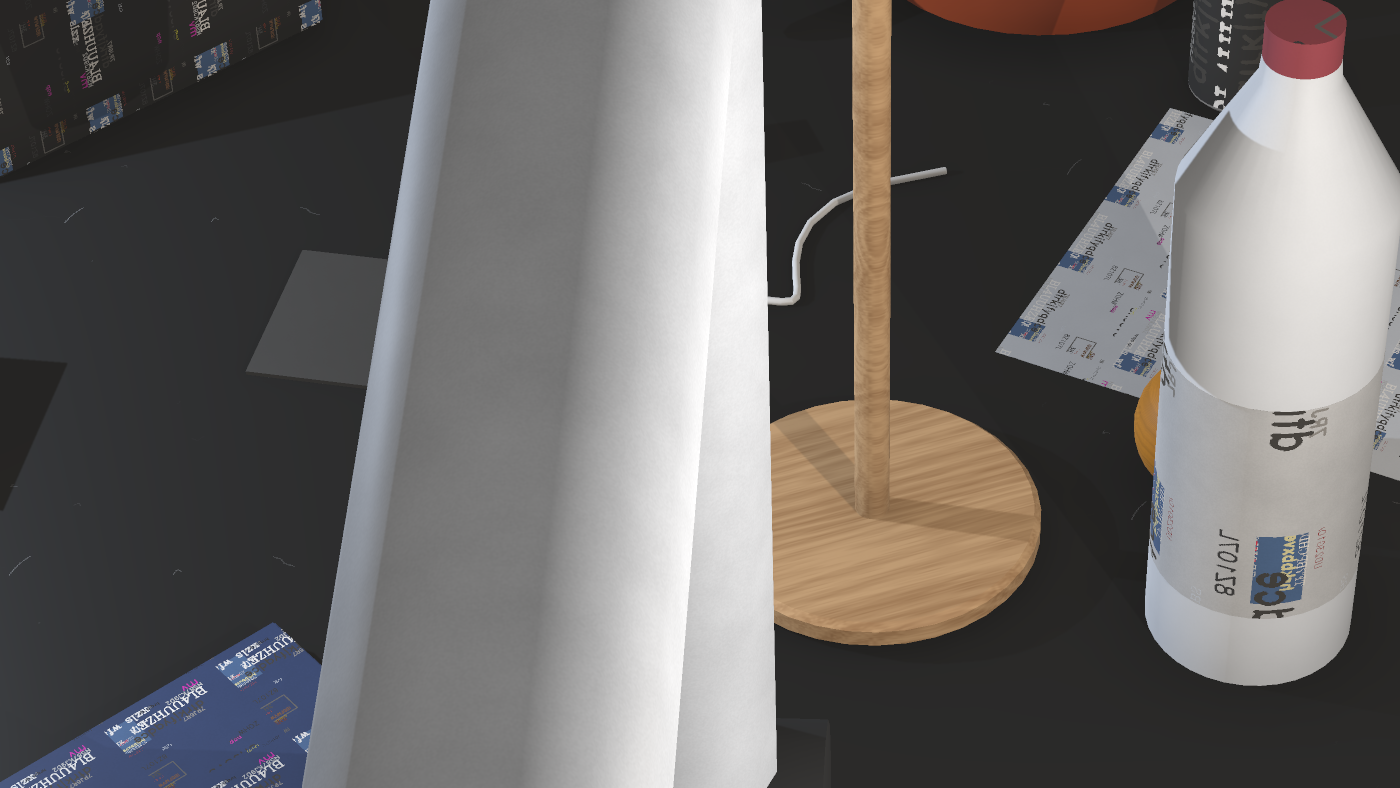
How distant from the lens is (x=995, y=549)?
5.028 feet

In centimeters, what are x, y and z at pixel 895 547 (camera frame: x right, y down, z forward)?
(8.5, 6.7, 153.6)

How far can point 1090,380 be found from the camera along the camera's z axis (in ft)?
5.361

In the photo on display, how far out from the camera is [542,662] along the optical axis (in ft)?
2.266

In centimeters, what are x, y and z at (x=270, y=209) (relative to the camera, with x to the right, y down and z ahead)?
(-21.3, -9.2, 175.0)

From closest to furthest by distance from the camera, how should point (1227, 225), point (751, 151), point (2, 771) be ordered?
point (751, 151) → point (1227, 225) → point (2, 771)

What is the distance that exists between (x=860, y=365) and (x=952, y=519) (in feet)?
0.317

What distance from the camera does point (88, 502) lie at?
1.595m

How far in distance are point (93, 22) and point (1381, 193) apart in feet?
2.337

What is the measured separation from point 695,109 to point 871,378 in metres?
0.687

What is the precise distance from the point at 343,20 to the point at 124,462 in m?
0.350

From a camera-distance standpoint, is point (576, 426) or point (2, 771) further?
point (2, 771)

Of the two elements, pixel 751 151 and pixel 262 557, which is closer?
pixel 751 151

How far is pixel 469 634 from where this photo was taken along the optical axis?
0.693m

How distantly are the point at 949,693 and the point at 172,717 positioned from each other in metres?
0.326

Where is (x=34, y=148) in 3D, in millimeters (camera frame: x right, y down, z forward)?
(-336, -124, 1780)

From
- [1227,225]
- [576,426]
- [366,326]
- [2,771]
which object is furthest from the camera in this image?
[366,326]

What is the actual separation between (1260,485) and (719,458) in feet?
1.352

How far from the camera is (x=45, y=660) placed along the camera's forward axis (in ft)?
4.990

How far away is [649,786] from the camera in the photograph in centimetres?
69.4

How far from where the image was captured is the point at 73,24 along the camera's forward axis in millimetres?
1756

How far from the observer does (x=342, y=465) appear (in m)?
1.608
